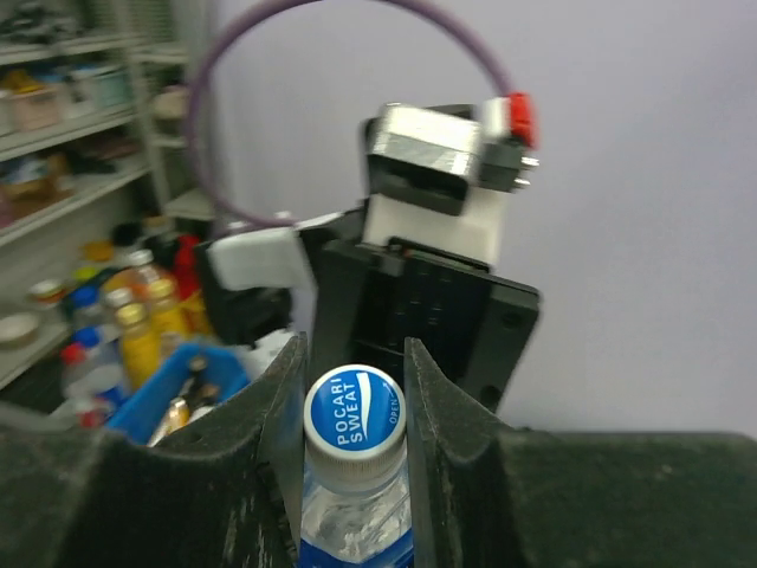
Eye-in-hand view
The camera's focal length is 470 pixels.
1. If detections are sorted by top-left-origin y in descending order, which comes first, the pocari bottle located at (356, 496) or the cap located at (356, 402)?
the pocari bottle
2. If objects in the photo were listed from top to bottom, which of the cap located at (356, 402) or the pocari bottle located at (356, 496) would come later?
the pocari bottle
